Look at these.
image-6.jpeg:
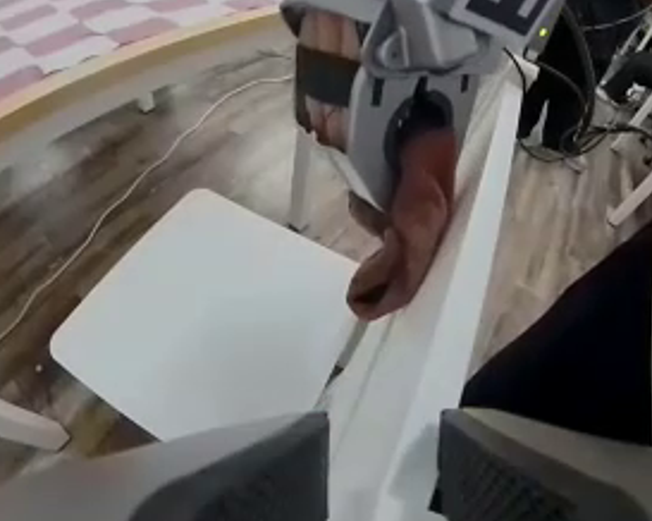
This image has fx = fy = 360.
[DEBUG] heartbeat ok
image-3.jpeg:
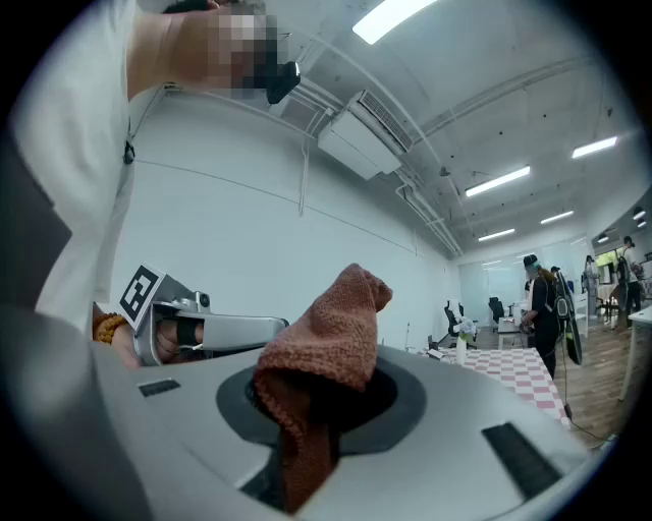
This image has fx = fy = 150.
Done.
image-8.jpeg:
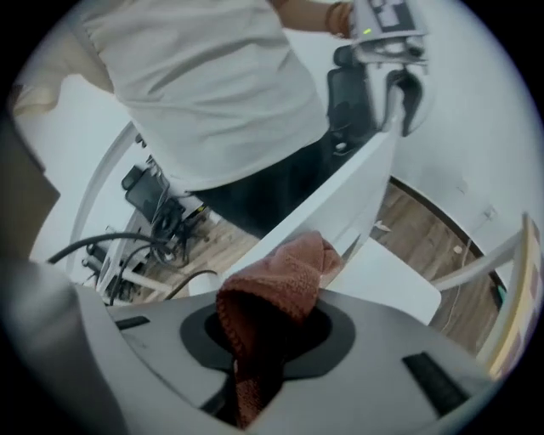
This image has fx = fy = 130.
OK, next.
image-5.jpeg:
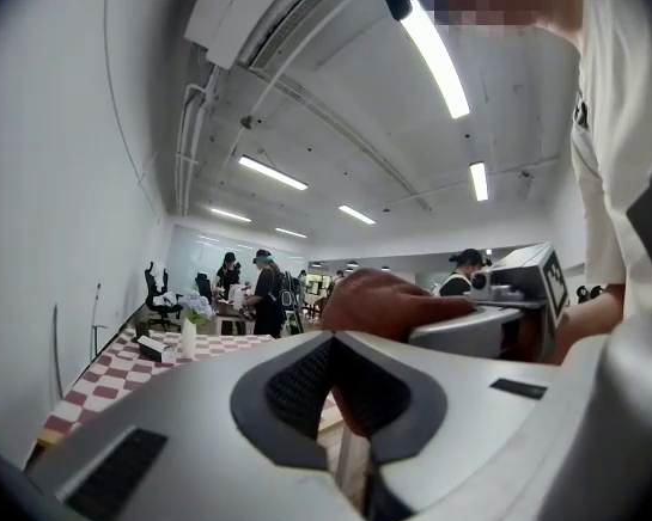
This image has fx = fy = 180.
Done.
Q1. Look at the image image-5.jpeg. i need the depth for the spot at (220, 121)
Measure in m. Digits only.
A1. 2.206

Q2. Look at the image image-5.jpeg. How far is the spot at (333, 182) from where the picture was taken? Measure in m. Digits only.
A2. 3.629

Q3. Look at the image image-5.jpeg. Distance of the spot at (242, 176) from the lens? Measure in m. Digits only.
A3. 3.710

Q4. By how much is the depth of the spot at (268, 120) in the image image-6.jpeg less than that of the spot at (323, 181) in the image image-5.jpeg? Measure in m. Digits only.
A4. 2.169

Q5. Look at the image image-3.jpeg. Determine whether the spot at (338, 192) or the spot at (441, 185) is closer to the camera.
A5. spot at (338, 192)

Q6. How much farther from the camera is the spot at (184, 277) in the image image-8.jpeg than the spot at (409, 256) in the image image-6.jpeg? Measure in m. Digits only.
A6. 0.973

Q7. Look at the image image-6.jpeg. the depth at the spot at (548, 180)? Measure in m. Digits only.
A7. 1.609

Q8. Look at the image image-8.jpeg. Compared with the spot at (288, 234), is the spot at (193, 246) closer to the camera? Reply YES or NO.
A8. NO

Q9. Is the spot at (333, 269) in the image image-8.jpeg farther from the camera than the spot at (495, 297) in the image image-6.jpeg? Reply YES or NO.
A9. NO

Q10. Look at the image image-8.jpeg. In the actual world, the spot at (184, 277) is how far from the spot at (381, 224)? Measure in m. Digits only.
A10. 1.890

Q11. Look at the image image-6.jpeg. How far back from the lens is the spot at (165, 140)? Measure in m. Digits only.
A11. 1.324

